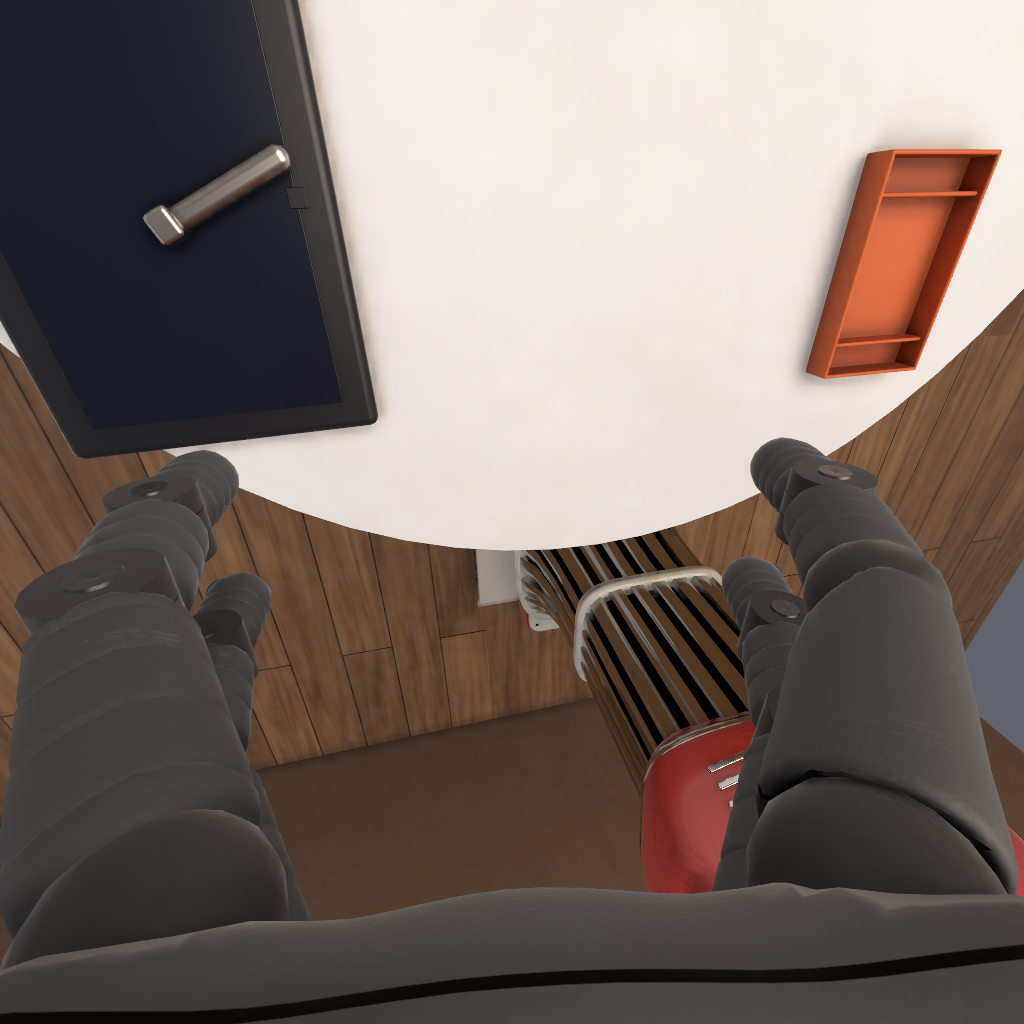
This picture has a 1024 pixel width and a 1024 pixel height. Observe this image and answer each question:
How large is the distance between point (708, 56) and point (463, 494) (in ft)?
1.042

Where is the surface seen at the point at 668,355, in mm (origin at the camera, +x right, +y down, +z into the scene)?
(121, -121, 377)

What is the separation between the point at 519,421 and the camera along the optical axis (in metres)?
0.377

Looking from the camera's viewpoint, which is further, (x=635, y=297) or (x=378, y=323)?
(x=635, y=297)

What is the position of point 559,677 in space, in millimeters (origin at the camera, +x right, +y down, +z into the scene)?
(162, 563, 1664)

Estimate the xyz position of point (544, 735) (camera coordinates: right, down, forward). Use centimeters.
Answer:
(10.9, 74.7, 163.4)

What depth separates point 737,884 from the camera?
7.0 centimetres

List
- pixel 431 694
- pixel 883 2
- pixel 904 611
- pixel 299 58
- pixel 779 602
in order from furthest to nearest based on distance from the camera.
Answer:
pixel 431 694
pixel 883 2
pixel 299 58
pixel 779 602
pixel 904 611

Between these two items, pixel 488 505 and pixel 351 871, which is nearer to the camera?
pixel 488 505

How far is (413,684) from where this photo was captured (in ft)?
4.998

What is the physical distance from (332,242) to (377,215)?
0.033 m

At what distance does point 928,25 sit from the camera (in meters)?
0.306

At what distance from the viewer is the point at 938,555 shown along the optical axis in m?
1.803

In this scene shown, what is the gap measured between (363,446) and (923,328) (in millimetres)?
456

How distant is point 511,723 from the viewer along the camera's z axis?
167.6cm

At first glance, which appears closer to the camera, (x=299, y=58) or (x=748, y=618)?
(x=748, y=618)

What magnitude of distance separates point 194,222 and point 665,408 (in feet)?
1.088

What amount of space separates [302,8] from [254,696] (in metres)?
1.536

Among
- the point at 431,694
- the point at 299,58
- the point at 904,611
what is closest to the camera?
the point at 904,611

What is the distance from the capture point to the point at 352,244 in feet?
0.969

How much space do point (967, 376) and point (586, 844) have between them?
1.713 meters

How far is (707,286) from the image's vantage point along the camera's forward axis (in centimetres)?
35.7

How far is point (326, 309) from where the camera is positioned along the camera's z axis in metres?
0.298
